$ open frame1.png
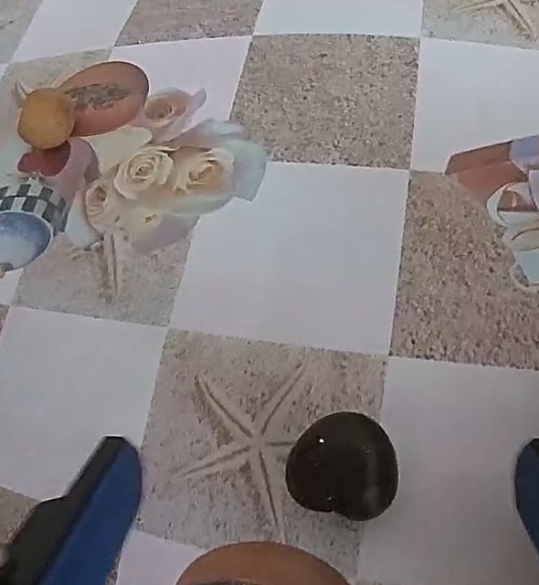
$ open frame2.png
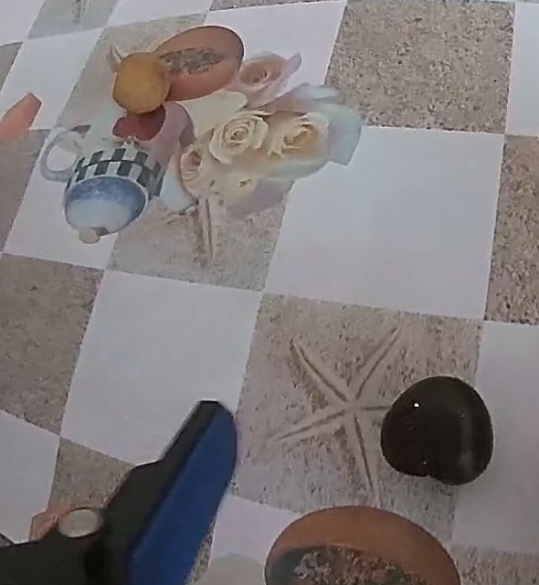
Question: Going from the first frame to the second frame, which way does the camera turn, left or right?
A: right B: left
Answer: B: left

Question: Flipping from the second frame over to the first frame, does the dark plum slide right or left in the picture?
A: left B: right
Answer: A: left

